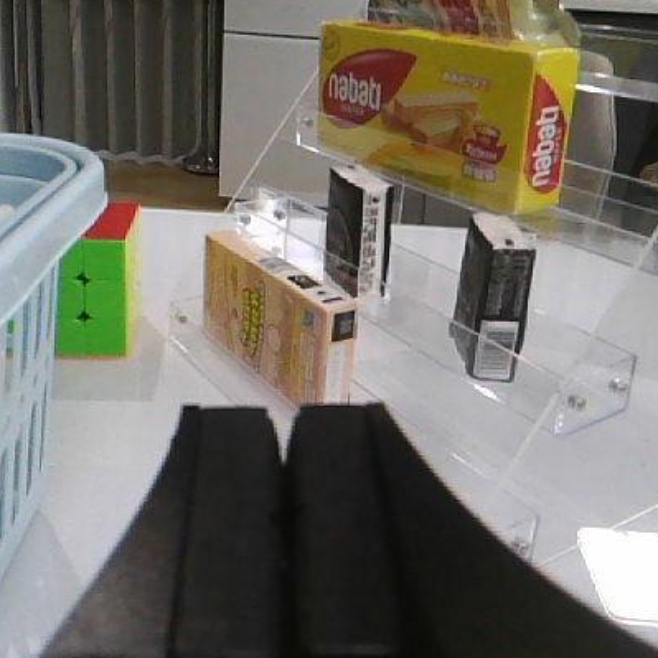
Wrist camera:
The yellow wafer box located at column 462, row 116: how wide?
about 0.093 metres
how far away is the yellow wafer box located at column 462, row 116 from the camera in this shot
about 0.480 metres
